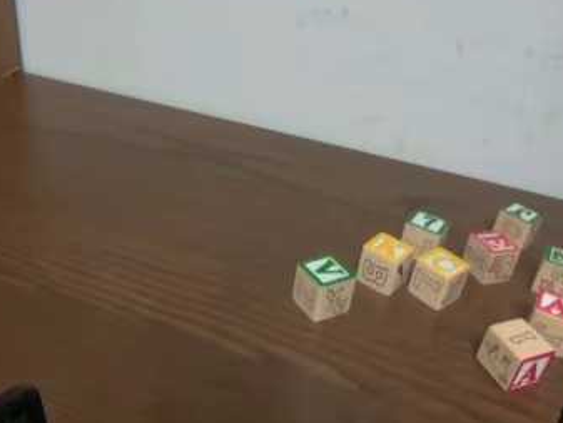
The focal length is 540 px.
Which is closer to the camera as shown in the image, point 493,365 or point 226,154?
point 493,365

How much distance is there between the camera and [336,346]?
0.34m

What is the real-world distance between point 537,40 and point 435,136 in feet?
0.45

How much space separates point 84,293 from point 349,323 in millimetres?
178

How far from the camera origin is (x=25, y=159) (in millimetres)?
511

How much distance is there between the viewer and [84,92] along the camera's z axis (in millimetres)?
675

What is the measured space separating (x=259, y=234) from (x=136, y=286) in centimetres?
11.5

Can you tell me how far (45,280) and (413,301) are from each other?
25.7 cm

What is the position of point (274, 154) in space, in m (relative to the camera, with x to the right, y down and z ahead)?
(-0.006, -0.061, 0.586)

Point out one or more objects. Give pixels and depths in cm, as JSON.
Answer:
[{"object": "white wall", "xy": [463, 40], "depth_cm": 54.4}]

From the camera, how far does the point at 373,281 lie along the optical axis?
397 millimetres

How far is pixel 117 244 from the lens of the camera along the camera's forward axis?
0.41m

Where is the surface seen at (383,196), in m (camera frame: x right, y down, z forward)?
(0.101, -0.015, 0.533)

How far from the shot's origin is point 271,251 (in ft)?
1.40

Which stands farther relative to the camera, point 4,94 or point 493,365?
point 4,94

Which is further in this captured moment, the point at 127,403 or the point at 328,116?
the point at 328,116

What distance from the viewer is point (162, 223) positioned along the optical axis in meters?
0.45

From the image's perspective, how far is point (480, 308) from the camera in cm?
39.6
